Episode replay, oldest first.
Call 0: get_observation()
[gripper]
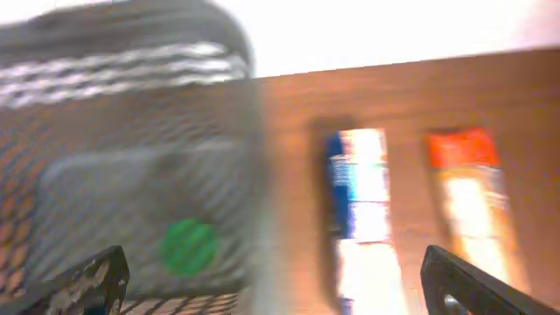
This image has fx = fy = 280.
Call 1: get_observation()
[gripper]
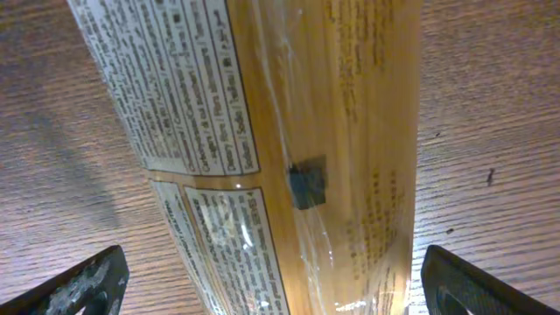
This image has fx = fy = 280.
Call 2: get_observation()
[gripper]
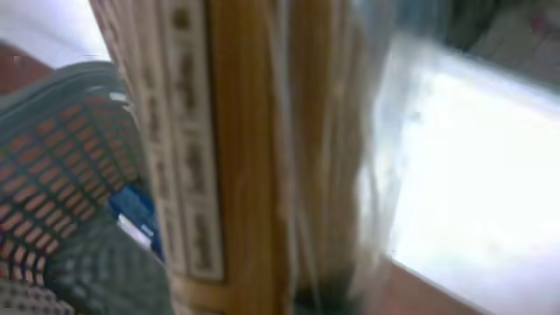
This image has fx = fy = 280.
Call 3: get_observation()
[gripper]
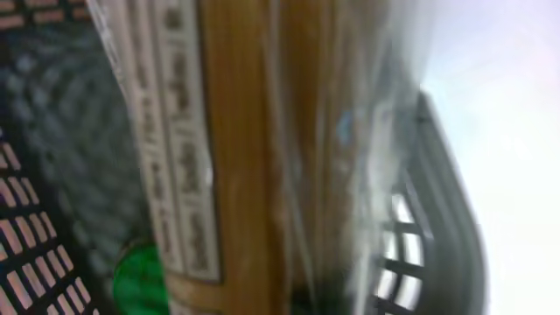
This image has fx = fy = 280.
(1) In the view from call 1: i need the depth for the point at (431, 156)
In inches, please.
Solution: 4.1 inches
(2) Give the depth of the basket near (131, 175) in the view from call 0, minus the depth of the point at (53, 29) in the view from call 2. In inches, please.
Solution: -7.0 inches
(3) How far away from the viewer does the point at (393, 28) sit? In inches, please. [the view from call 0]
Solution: 16.6 inches
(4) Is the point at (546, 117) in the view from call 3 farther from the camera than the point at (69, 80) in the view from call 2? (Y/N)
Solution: N
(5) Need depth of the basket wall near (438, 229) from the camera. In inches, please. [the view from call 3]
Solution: 8.4 inches
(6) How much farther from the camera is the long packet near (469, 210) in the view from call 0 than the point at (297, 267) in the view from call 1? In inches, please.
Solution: 13.3 inches
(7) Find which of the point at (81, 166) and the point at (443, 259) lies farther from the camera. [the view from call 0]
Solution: The point at (81, 166)
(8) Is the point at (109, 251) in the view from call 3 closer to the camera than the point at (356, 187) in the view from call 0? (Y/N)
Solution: Y
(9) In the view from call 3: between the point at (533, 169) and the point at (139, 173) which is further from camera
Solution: The point at (139, 173)
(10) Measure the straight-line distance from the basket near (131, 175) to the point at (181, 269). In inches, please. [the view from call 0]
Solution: 6.6 inches
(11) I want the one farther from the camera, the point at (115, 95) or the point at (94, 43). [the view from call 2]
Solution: The point at (94, 43)
